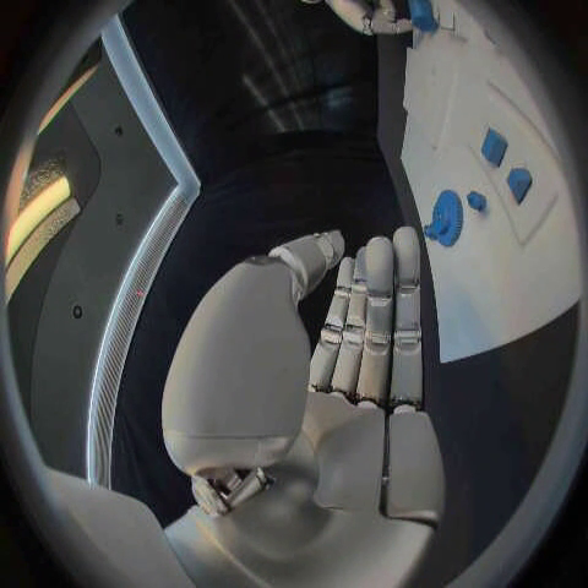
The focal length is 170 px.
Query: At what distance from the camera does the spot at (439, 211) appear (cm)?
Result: 16.1 cm or so.
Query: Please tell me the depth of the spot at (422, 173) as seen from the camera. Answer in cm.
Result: Estimated at 22.1 cm.
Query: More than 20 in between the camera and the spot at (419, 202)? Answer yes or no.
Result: no
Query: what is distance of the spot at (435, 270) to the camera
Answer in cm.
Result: It's roughly 21.0 cm from the lens.
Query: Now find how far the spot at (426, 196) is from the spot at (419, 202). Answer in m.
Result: It's about 0.036 m.
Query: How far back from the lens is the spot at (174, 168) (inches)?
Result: Maybe 50.7 in.
